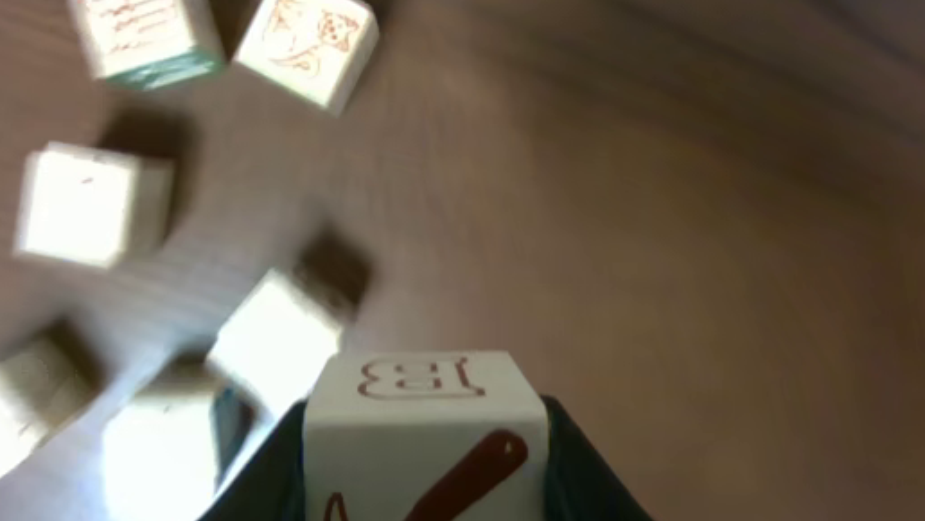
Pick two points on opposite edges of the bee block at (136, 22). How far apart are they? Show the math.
Real span ≈ 4.1 cm
Opposite edges: (81, 39), (207, 2)
Span in the image = √((207 - 81)² + (39 - 2)²) = 131 px
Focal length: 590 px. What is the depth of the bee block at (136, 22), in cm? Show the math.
Depth = focal length × real span / span in the image = 590 × 4.1 / 131 = 18.5 cm
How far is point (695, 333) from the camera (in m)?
0.22
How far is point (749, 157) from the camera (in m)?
0.21
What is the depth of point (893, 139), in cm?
20.8
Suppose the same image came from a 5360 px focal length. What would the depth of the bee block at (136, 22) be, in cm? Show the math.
Depth = focal length × real span / span in the image = 5360 × 4.1 / 131 = 167.8 cm
